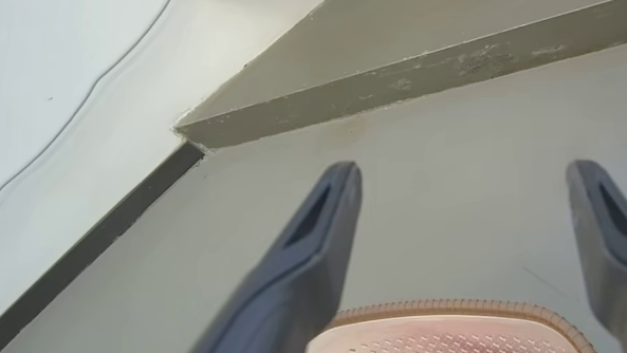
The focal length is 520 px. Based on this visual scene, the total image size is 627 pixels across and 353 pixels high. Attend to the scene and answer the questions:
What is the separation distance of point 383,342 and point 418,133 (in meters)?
0.331

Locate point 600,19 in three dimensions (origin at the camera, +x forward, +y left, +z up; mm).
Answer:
(545, -335, 186)

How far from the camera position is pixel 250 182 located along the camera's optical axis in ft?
2.889

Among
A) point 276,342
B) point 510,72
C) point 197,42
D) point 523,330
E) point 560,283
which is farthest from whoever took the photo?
point 197,42

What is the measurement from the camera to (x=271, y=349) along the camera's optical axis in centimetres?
7.8

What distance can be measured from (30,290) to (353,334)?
78.0 cm

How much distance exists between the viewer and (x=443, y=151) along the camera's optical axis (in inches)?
25.78

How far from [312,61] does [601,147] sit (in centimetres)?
48.1

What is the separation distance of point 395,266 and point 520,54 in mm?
313

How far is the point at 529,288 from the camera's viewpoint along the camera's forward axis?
487mm

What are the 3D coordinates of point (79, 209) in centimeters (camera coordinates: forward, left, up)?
(99.4, 38.4, -5.3)

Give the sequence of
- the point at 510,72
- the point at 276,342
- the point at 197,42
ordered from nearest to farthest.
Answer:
the point at 276,342 → the point at 510,72 → the point at 197,42

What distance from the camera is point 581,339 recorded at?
1.015ft

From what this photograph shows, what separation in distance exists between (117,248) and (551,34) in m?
0.810

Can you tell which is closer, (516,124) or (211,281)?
(516,124)

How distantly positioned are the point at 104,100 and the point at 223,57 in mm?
194

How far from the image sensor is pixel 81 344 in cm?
91.7

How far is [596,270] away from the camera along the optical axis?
0.263ft

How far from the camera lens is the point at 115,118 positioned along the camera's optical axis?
0.933 metres

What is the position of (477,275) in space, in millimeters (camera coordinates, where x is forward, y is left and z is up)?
(533, -171, -107)

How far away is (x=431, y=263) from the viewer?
0.577 m

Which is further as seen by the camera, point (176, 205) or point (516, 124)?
point (176, 205)
